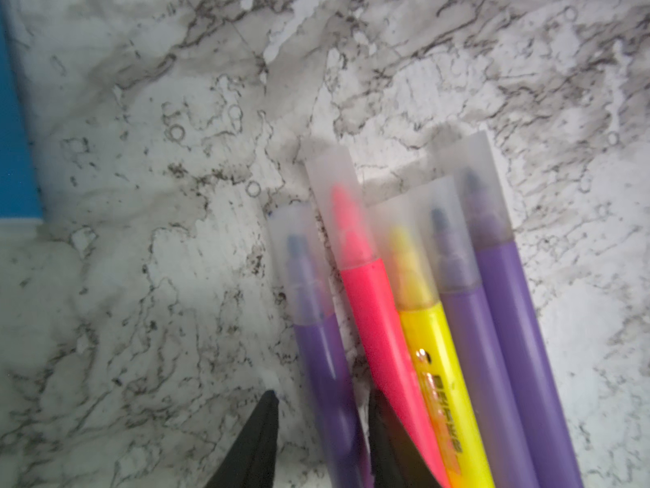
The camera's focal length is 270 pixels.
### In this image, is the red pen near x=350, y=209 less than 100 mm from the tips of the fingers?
Yep.

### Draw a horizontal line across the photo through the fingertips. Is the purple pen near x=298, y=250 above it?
Yep.

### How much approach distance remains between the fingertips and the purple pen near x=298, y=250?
The fingertips would draw even with the purple pen near x=298, y=250 after a forward move of 0.02 m.

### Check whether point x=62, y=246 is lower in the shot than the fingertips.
Nope.

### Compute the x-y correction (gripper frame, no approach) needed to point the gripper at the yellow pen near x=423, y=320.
The alignment correction needed for the yellow pen near x=423, y=320 in the end effector's frame is 0.03 m to the right and 0.03 m up.

